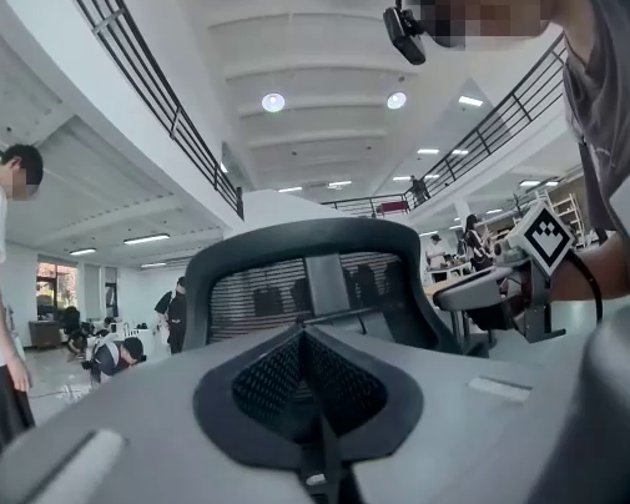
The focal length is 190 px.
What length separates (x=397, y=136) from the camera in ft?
21.225

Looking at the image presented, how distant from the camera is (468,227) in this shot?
2.870 metres

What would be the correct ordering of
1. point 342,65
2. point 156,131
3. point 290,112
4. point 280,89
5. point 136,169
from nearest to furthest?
1. point 156,131
2. point 136,169
3. point 342,65
4. point 280,89
5. point 290,112

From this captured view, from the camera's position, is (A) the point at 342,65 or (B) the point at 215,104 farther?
(A) the point at 342,65

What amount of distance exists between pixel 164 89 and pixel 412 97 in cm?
696.0

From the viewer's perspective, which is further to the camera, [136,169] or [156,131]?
[136,169]

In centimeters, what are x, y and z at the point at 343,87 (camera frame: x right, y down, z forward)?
(93.3, -486.8, 443.0)

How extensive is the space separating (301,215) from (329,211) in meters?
0.764

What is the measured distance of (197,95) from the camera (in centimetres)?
238.7

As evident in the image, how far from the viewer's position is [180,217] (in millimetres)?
3052

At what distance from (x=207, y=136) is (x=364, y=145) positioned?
6452 mm

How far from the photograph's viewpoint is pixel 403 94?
345.5 cm

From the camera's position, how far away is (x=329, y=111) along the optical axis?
531.5cm

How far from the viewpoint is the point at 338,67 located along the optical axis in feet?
12.164

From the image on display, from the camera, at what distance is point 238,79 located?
3.486 meters

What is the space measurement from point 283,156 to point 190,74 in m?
5.349

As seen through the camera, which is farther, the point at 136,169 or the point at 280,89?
the point at 280,89

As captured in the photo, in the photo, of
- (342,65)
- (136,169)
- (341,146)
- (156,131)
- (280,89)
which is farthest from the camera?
(341,146)

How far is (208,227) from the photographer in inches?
156.85

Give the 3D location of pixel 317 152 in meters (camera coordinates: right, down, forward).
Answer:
(0.140, -4.162, 7.270)

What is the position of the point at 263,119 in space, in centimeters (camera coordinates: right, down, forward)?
(-162.6, -430.3, 510.9)

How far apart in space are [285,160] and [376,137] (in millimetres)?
3971

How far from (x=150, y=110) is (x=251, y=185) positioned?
5.525 meters
